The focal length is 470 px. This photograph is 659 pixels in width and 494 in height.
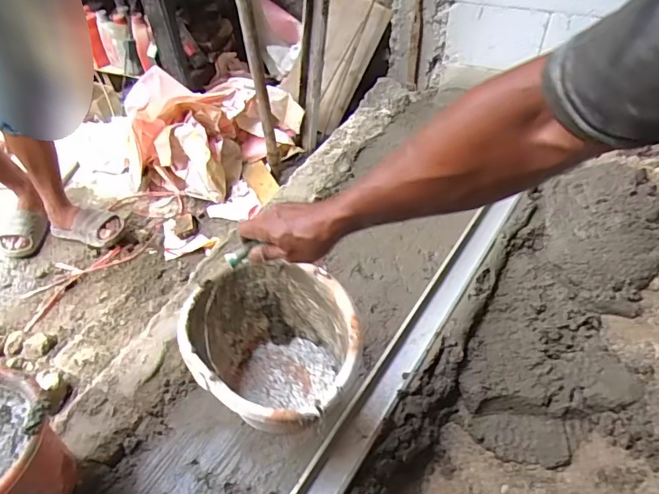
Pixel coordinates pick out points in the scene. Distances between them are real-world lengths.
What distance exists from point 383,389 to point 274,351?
0.243 meters

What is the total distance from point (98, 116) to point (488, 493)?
182.2cm

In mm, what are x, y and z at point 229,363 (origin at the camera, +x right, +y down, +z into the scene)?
(-177, 207, 836)

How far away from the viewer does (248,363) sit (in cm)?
88.2

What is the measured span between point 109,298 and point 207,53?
1.086 m

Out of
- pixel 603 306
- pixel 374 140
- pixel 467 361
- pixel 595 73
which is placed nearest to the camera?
pixel 595 73

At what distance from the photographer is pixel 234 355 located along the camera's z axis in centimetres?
86.4

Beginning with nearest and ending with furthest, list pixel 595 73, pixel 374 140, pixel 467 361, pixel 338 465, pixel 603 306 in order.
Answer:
pixel 595 73, pixel 338 465, pixel 467 361, pixel 603 306, pixel 374 140

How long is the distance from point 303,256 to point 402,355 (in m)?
0.568

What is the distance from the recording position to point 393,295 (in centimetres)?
112.0

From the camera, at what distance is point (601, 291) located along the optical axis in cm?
111.5

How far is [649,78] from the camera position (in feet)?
0.804

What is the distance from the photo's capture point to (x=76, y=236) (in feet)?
4.853

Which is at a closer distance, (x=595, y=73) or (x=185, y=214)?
(x=595, y=73)

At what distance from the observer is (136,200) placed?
1.634 m

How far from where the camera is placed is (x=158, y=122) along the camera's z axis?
153.9 cm

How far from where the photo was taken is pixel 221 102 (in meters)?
1.564

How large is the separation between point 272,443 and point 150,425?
24.7 centimetres

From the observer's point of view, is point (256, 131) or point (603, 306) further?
point (256, 131)

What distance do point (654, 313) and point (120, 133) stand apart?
1.800 metres

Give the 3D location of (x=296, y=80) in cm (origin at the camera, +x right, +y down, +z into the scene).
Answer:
(-11.9, -60.7, 171.1)

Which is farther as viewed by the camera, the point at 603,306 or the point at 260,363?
the point at 603,306

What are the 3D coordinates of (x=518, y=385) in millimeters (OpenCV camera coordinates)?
(384, 281, 955)
